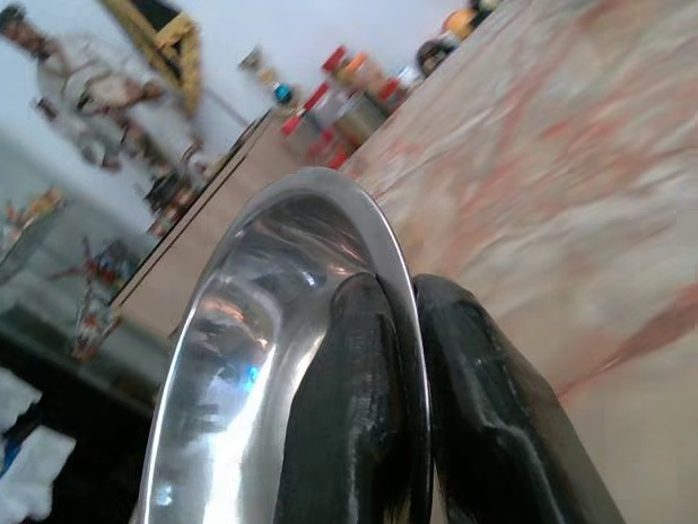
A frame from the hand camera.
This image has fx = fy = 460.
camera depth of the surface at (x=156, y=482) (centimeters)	18.3
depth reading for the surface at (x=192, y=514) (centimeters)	17.8
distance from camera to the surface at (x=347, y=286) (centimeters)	9.0
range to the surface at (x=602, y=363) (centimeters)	18.5
